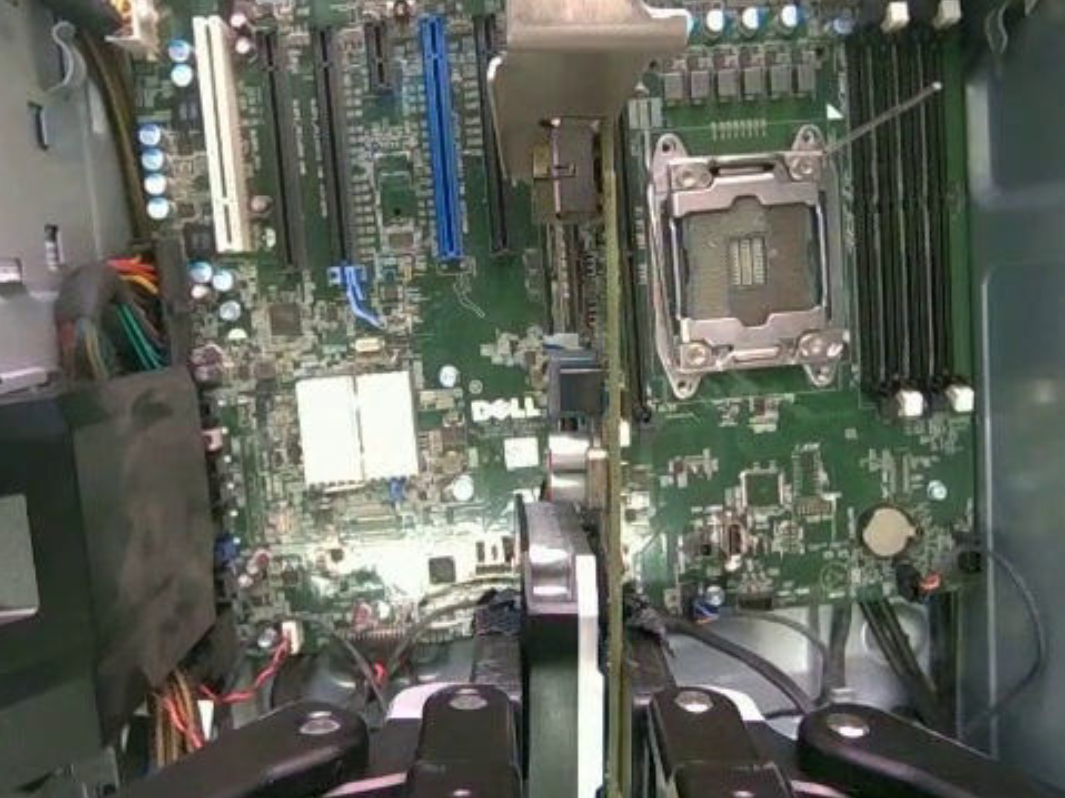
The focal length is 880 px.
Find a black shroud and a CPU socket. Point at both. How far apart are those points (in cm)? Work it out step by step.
Black shroud: pixel (14, 534), depth ≈ 21.7 cm
CPU socket: pixel (750, 256), depth ≈ 34.5 cm
Gap in the image plane ≈ 23.3 cm
Depth gap = 34.5 − 21.7 = 12.8 cm
Total distance = √(gap in the image plane² + depth gap²) = √(23.3² + 12.8²) = 26.6 cm
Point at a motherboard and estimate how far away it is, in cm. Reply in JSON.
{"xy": [370, 332], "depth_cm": 34.3}
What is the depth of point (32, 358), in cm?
25.9
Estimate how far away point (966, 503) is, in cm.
36.1
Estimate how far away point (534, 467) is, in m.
0.351
